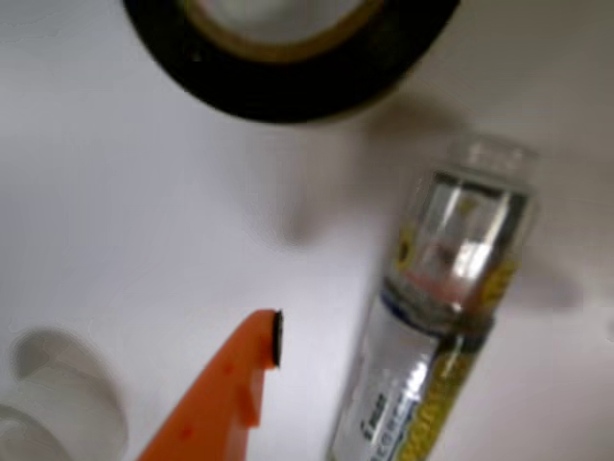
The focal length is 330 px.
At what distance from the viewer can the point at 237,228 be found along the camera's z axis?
8.1cm

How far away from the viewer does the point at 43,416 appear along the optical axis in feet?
0.300

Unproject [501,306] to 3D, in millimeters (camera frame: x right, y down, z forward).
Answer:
(41, 16, 73)

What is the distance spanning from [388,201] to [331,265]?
0.020m

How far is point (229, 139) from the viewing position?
0.074m

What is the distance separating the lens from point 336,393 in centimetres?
9.0

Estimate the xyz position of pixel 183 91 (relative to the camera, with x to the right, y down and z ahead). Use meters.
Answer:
(-0.030, -0.032, 0.073)

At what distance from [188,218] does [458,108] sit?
2.63 inches

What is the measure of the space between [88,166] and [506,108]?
0.099 metres

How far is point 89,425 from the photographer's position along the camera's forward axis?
99mm

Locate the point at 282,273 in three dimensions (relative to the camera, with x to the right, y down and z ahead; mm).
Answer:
(-9, 9, 82)

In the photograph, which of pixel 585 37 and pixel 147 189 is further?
pixel 147 189

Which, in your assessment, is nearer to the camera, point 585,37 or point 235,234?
point 585,37

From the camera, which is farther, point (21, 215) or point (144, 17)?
point (21, 215)

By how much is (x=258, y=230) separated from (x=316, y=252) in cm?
1.5

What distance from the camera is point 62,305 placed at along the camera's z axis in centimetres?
10.1

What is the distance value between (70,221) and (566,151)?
12.3cm

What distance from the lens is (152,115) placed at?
0.251 feet

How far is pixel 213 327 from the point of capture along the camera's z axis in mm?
91

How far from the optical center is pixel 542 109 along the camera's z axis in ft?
0.202

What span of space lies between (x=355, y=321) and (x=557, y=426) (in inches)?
2.18
